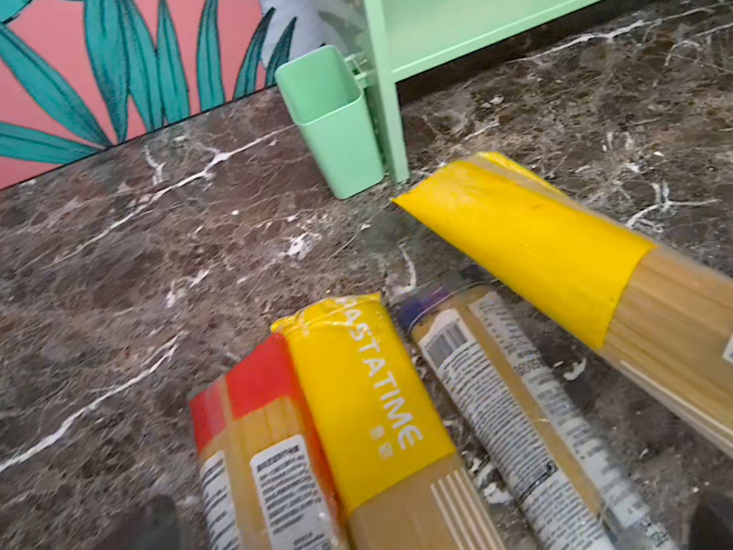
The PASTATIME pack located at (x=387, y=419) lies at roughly 13.7 in from the camera.
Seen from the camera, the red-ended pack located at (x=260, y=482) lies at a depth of 13.4 in.
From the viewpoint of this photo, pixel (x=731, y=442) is 8.0 in away.
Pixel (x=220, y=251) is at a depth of 19.9 in.
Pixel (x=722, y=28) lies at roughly 21.0 in from the camera.
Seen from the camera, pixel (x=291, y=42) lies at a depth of 25.4 in.
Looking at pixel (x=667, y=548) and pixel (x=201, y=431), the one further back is pixel (x=201, y=431).
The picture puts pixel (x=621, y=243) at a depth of 9.5 in.
